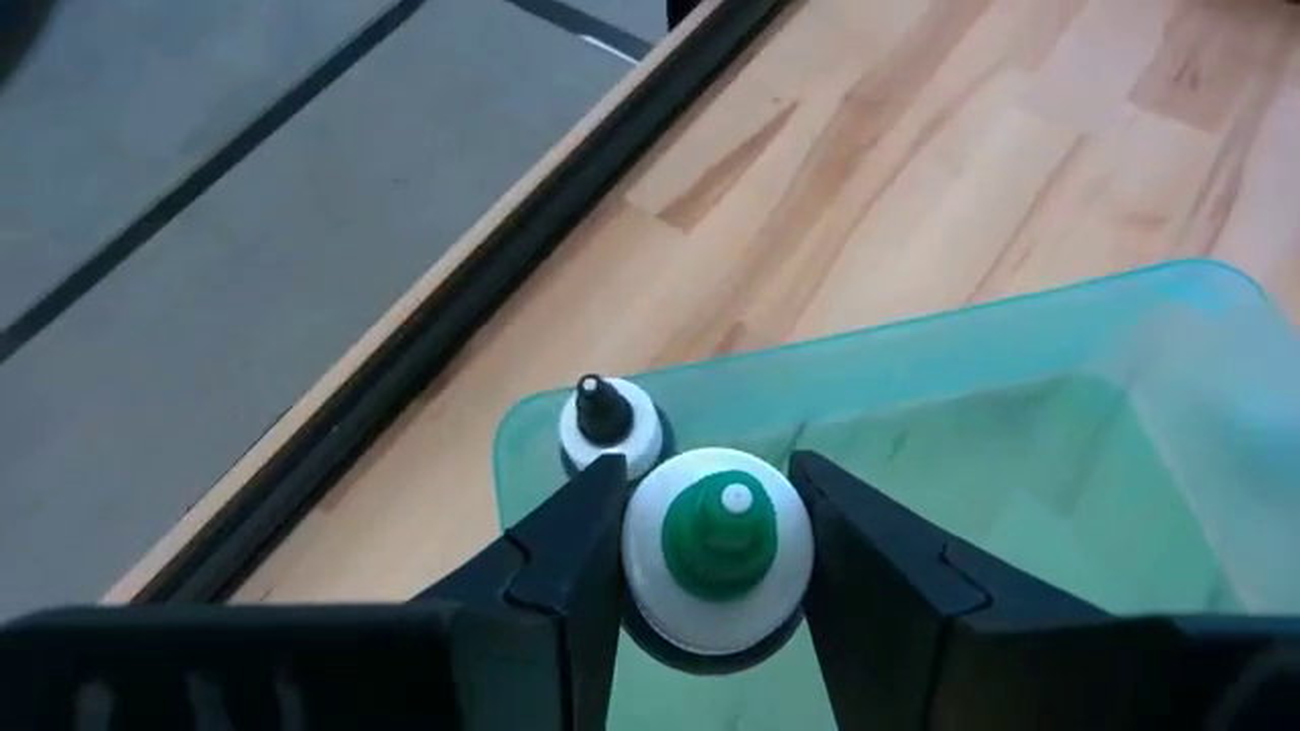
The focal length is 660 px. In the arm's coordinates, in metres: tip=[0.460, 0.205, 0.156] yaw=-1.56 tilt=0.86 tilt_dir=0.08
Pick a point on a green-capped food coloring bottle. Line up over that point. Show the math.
Green-capped food coloring bottle: pixel (716, 537)
Going straight down, the gripper lands at: (714, 486)
Error right in the image ≈ 0.000 m
Error up in the image ≈ -0.015 m
Image right, in the arm's axes = (cos(yaw), sin(yaw)) = (cos(-1.56), sin(-1.56)) = (0.011, -1.000)
Image up, in the arm's axes = (-sin(yaw), cos(yaw)) = (1.000, 0.011)
Move = error right · image right + error up · image up = 0.000 · (0.011, -1.000) + (-0.015) · (1.000, 0.011) = (-0.015, 0.000) m
Target = tip + move = (0.460, 0.205) + (-0.015, 0.000) = (0.445, 0.205) m
Distance to move = √((-0.015)² + 0.000²) = 0.015 m
Lined up to begin with (within 0.02 m)? 0.015 < 0.02, so yes
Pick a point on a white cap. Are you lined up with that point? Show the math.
White cap: pixel (644, 425)
Going straight down, the gripper lands at: (714, 486)
Error right in the image ≈ -0.017 m
Error up in the image ≈ 0.037 m
Image right, in the arm's axes = (cos(yaw), sin(yaw)) = (cos(-1.56), sin(-1.56)) = (0.011, -1.000)
Image up, in the arm's axes = (-sin(yaw), cos(yaw)) = (1.000, 0.011)
Move = error right · image right + error up · image up = -0.017 · (0.011, -1.000) + 0.037 · (1.000, 0.011) = (0.037, 0.017) m
Target = tip + move = (0.460, 0.205) + (0.037, 0.017) = (0.497, 0.222) m
Distance to move = √(0.037² + 0.017²) = 0.041 m
Lined up (within 0.02 m)? 0.041 ≥ 0.02, so no
